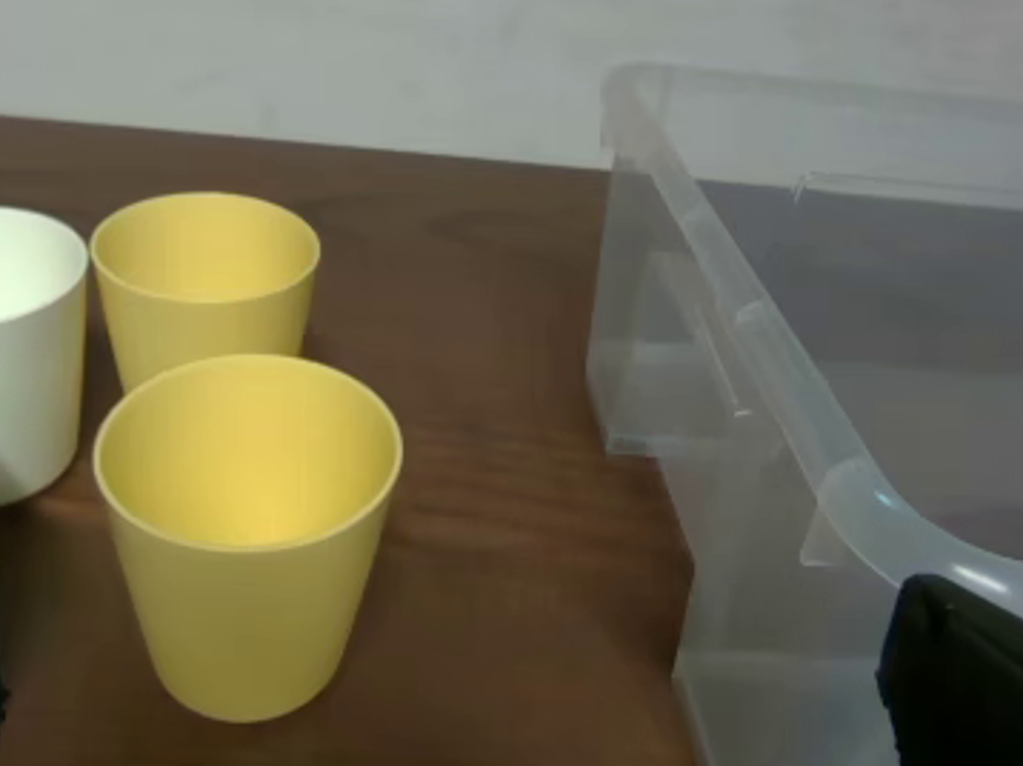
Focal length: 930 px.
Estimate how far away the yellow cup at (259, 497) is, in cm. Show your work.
True size ≈ 9.9 cm
Opposite edges: (219, 358), (317, 693)
Size in pixels = √((317 − 219)² + (693 − 358)²) = 349 px
Distance from the camera = focal length × true size / size in pixels = 930 × 9.9 / 349 = 26.4 cm
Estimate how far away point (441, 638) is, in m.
0.293
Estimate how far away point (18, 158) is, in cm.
54.3
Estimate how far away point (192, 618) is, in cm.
22.6
